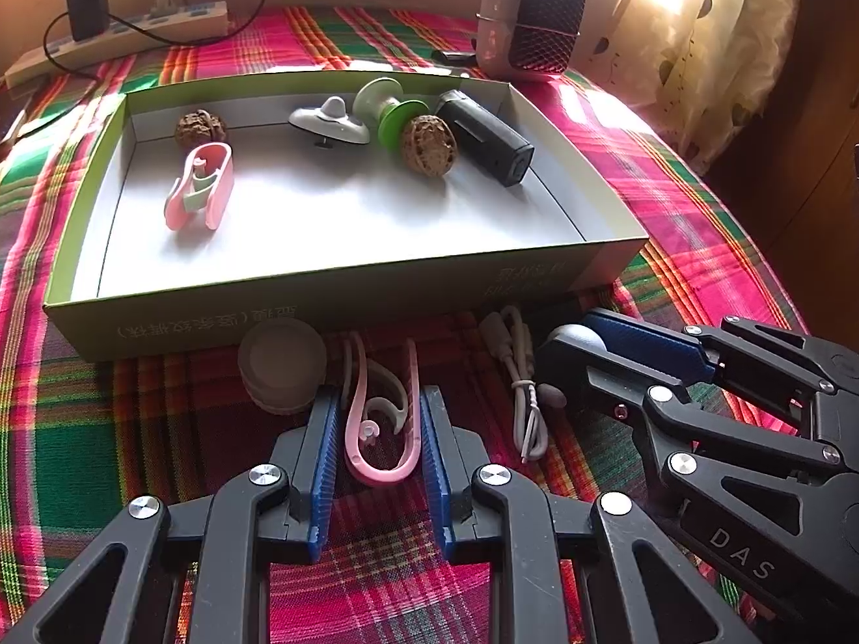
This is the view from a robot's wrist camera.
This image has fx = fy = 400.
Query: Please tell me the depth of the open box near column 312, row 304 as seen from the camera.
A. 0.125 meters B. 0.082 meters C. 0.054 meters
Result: A. 0.125 meters
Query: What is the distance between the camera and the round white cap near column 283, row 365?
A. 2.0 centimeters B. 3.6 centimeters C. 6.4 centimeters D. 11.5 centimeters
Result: D. 11.5 centimeters
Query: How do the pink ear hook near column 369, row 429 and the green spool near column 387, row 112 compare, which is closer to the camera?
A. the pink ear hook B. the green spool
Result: A. the pink ear hook
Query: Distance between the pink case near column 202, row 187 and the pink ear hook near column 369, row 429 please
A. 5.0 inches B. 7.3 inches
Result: A. 5.0 inches
